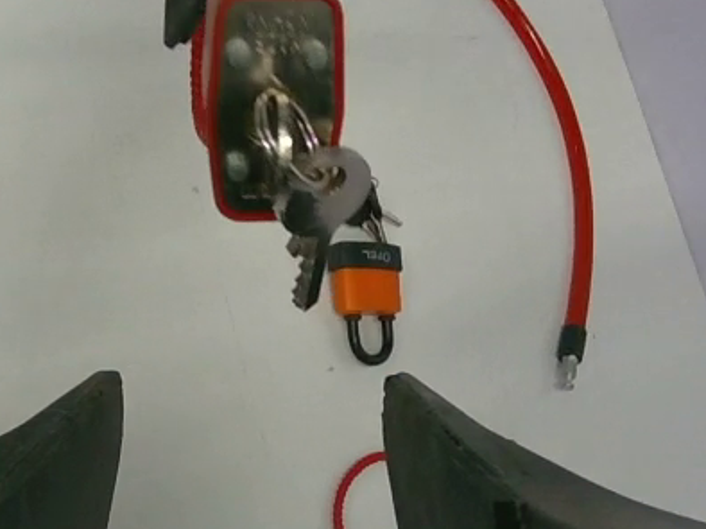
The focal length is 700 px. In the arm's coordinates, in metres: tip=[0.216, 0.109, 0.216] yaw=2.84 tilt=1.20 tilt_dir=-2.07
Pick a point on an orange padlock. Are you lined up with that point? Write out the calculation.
Orange padlock: at (362, 268)
Spot straight below the gripper: (51, 454)
Error right in the image ≈ 0.165 m
Error up in the image ≈ 0.111 m
Image right, in the arm's axes = (cos(yaw), sin(yaw)) = (cos(2.84), sin(2.84)) = (-0.955, 0.297)
Image up, in the arm's axes = (-sin(yaw), cos(yaw)) = (-0.297, -0.955)
Move = error right × image right + error up × image up = 0.165 × (-0.955, 0.297) + 0.111 × (-0.297, -0.955) = (-0.191, -0.057) m
Goal = tip + move = (0.216, 0.109) + (-0.191, -0.057) = (0.025, 0.052) m
Distance to move = √((-0.191)² + (-0.057)²) = 0.199 m
Lined up (within 0.02 m)? 0.199 ≥ 0.02, so no
